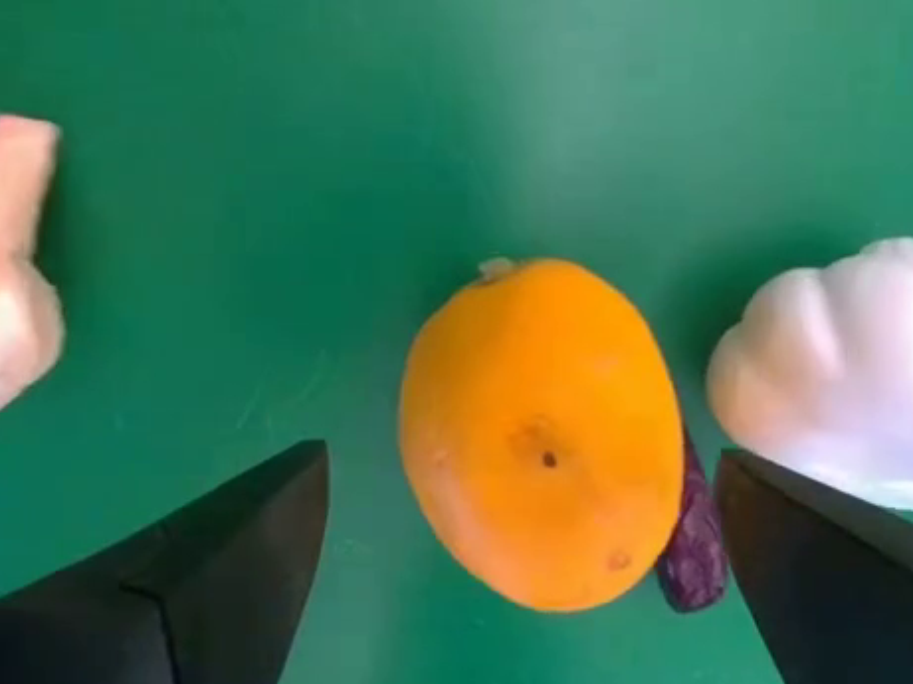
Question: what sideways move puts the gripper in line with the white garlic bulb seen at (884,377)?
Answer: 64 mm to the right, roughly.

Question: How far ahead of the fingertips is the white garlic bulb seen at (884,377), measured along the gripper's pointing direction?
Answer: Roughly 11 mm ahead of the tips.

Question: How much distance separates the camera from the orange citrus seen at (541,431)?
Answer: Its depth is about 95 mm.

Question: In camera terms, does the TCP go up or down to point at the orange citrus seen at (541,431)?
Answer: Up, toward the orange citrus seen at (541,431).

